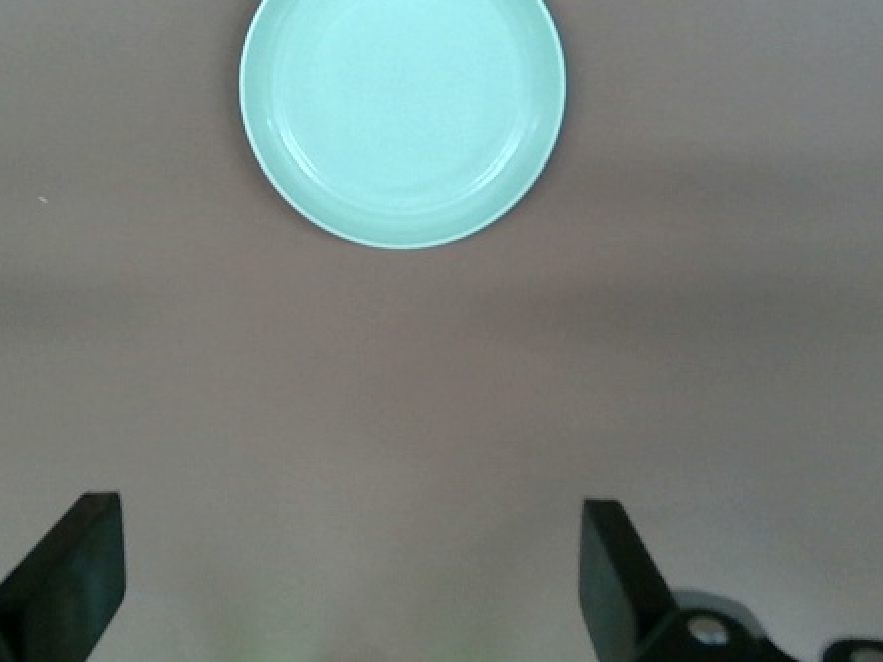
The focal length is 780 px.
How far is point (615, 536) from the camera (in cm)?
12.9
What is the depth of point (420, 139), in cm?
50.0
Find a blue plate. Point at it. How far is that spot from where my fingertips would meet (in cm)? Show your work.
Where the fingertips would meet: pixel (359, 516), depth ≈ 16.4 cm
Blue plate: pixel (402, 65), depth ≈ 48.6 cm
Ahead = object depth − fingertip depth = 48.6 − 16.4 = 32.2 cm
Right of the fingertips ≈ 0.6 cm
Down from the fingertips ≈ -16.5 cm
Total distance = √(ahead² + right² + down²) = √(32.2² + 0.6² + (-16.5)²) = 36.2 cm
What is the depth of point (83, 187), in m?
0.510
